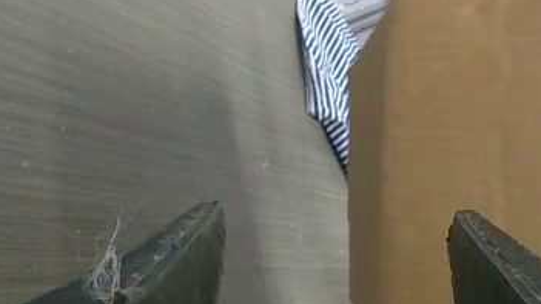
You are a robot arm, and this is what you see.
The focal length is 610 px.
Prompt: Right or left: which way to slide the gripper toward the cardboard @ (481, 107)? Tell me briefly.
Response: Easy: right.

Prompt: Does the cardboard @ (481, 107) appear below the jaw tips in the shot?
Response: No.

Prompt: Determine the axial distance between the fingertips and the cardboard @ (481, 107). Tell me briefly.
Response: 2.7 centimeters along the approach axis.

